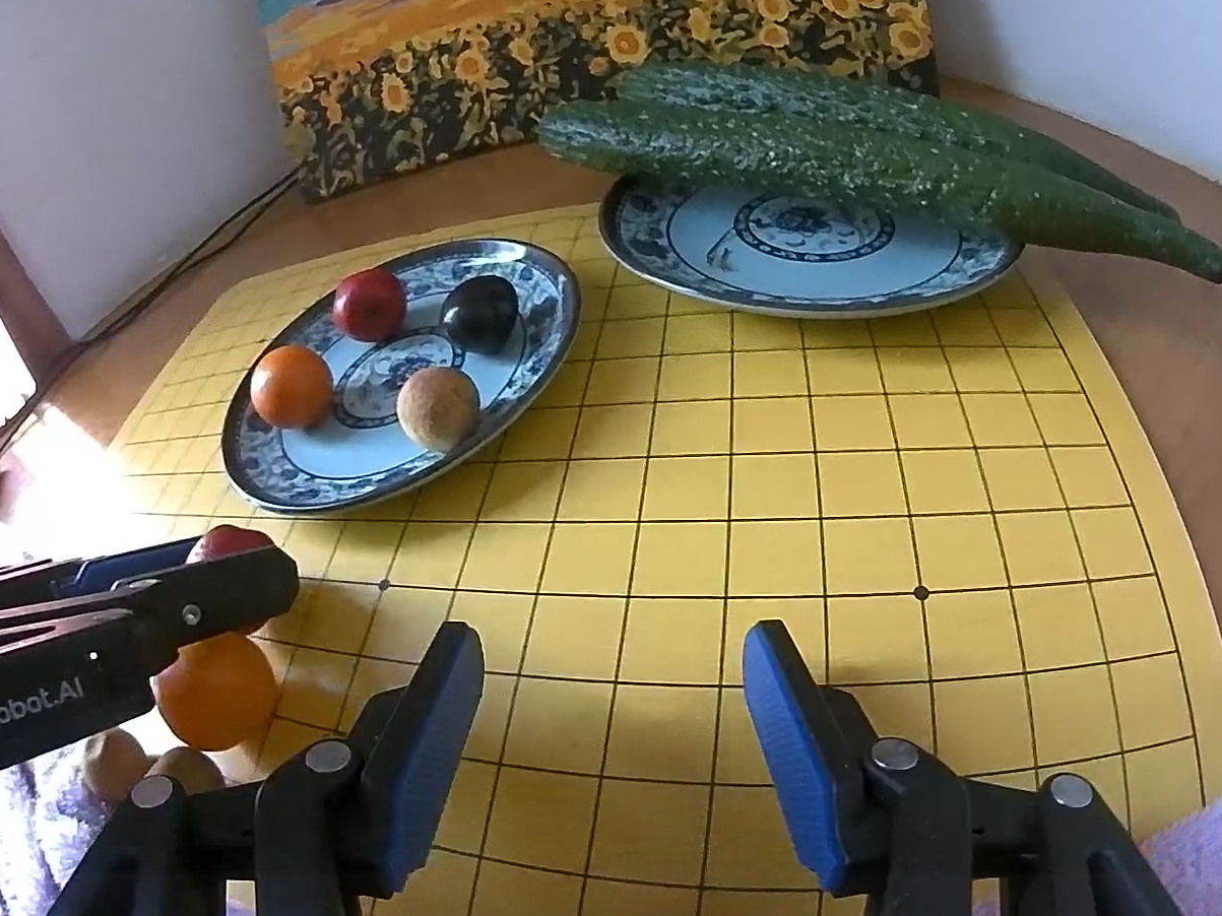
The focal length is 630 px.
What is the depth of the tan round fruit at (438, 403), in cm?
18.4
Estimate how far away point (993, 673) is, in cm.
11.6
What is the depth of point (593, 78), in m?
0.37
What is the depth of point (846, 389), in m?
0.18
